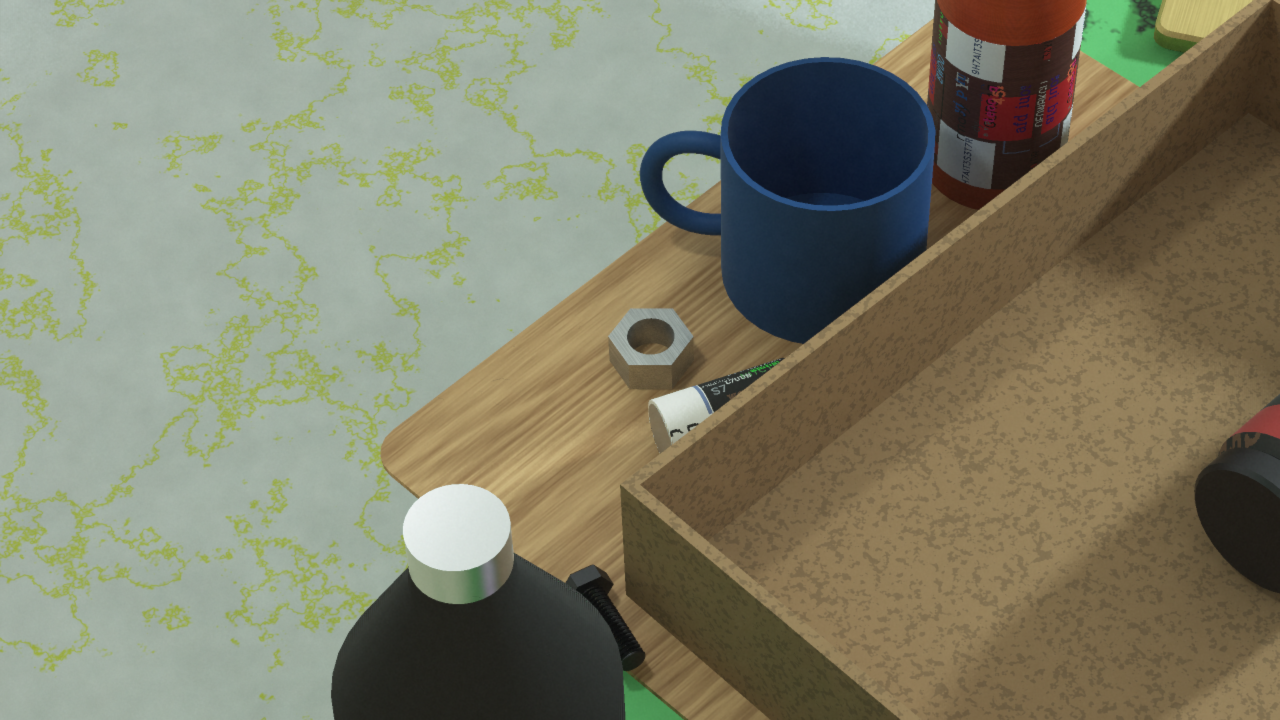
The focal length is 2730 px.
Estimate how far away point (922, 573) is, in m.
1.118
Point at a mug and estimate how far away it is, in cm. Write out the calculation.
Location: (813, 159)
Edge pixels: (721, 249), (920, 96)
Size in pixels = sqrt((920 - 721)^2 + (249 - 96)^2) = 251 px
Actual size: about 10.9 cm
Distance from the camera = focal length * actual size / size in pixels = 2730 * 10.9 / 251 = 118.6 cm
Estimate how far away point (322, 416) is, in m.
2.152
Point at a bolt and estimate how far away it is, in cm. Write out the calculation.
Location: (599, 597)
Edge pixels: (580, 570), (642, 662)
Size in pixels = sqrt((642 - 580)^2 + (662 - 570)^2) = 111 px
Actual size: about 4.6 cm
Distance from the camera = focal length * actual size / size in pixels = 2730 * 4.6 / 111 = 113.1 cm
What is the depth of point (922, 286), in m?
1.138
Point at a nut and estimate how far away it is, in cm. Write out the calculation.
Location: (647, 332)
Edge pixels: (609, 348), (693, 348)
Size in pixels = 693 - 609 = 84 px
Actual size: about 3.6 cm
Distance from the camera = focal length * actual size / size in pixels = 2730 * 3.6 / 84 = 117.0 cm
